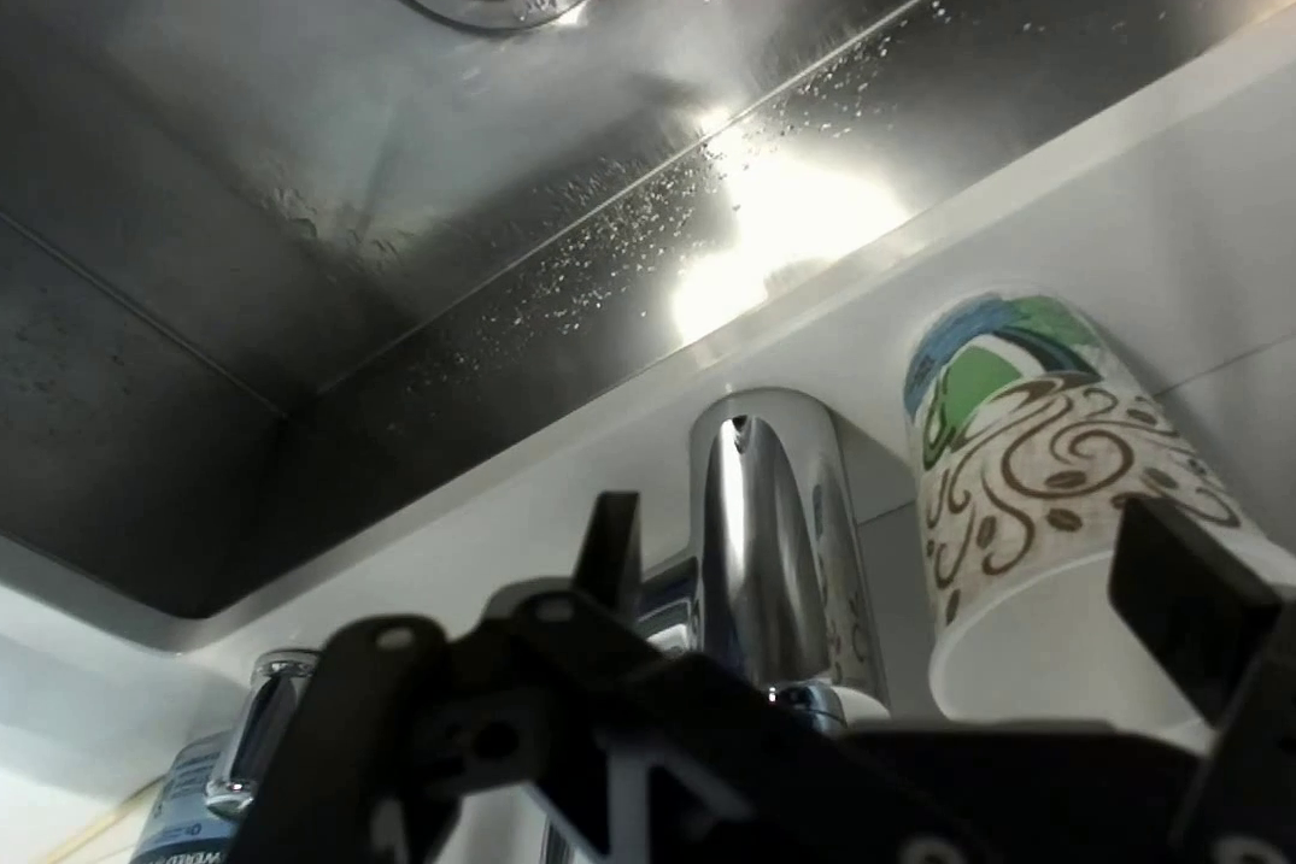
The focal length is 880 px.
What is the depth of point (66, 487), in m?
0.40
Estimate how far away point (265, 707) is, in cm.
37.6
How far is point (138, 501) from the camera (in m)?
0.42
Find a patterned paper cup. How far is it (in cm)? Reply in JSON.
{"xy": [1048, 440], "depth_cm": 21.2}
